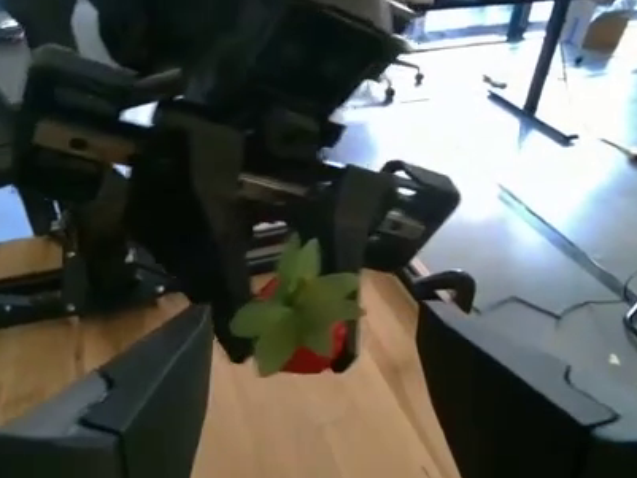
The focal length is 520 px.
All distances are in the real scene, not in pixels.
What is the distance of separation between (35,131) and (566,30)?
4.858m

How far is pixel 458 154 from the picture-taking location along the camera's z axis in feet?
9.417

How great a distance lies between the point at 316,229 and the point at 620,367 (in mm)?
1847

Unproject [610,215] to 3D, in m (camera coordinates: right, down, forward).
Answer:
(1.328, -0.111, 2.450)

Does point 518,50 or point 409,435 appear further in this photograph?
point 518,50

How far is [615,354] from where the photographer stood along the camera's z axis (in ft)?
5.791

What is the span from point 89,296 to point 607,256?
7.080 ft

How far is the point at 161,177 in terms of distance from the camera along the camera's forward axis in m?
0.178

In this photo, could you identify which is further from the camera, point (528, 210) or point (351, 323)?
point (528, 210)

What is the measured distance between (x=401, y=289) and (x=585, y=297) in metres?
1.578

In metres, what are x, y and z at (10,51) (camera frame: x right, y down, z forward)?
(-0.604, -0.368, 0.947)

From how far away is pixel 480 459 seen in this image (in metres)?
0.084

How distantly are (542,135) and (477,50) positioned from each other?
150.6 centimetres

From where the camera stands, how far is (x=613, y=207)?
251.5cm

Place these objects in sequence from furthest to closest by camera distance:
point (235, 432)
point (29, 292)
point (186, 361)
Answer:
point (29, 292)
point (235, 432)
point (186, 361)

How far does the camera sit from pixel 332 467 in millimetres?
484

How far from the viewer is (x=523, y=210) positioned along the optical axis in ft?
8.070

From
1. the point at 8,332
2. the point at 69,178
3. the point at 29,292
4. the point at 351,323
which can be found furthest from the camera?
the point at 29,292

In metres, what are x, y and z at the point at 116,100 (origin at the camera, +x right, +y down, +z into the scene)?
(-0.073, -0.050, 0.178)

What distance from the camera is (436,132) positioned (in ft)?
10.181

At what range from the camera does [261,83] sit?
195mm

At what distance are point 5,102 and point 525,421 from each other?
912 millimetres

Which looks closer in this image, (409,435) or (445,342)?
(445,342)
